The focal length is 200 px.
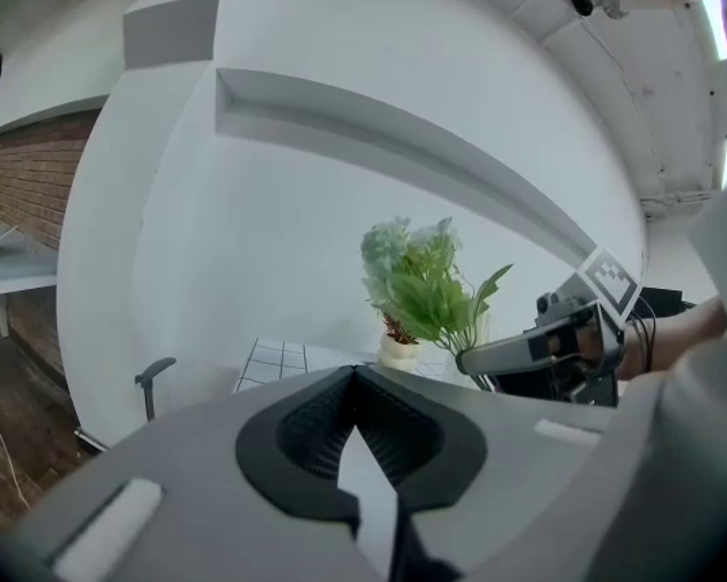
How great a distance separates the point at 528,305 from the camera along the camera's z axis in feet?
3.06

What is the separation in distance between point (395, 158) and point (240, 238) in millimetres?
596

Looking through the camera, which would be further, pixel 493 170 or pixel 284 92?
pixel 493 170

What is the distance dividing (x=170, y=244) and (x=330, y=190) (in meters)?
0.52

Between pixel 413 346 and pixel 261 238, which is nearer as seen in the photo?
pixel 413 346

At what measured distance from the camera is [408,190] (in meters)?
0.67

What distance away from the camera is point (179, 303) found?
1.752ft

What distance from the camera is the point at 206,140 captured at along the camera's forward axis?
434 millimetres

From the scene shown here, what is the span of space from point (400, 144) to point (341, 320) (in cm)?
67.1

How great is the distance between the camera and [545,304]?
0.616ft

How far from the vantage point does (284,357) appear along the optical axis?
0.43 metres

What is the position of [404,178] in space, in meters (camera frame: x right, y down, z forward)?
(0.152, -0.401, 0.661)

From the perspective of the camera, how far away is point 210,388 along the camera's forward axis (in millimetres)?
604

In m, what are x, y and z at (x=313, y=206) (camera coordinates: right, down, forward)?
(-0.157, -0.266, 0.602)

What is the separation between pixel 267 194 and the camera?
559mm

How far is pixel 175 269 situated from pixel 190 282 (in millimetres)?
66

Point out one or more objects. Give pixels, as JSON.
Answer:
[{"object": "flowers", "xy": [427, 285]}]
